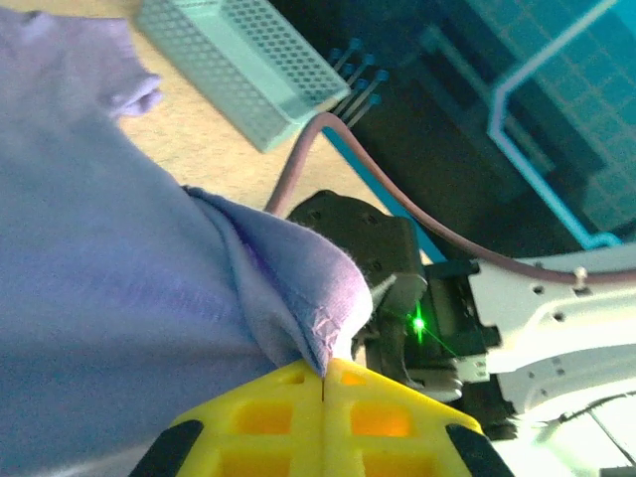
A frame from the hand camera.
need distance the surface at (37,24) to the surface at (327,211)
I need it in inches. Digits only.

18.5

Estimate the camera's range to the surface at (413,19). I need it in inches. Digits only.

24.0

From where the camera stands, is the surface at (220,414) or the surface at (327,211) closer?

surface at (220,414)

